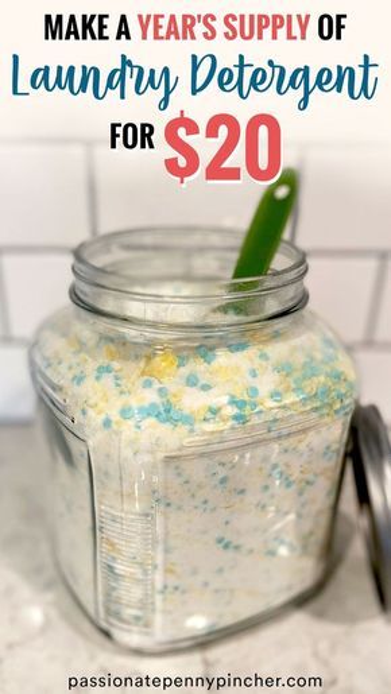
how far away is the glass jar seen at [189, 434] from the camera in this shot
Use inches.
20.1 inches

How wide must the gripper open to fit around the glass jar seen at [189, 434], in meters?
0.161 meters

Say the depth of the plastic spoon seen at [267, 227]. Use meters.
0.548 meters

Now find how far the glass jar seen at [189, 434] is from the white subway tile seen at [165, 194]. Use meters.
0.220 meters

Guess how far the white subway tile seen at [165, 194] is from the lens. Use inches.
26.5 inches

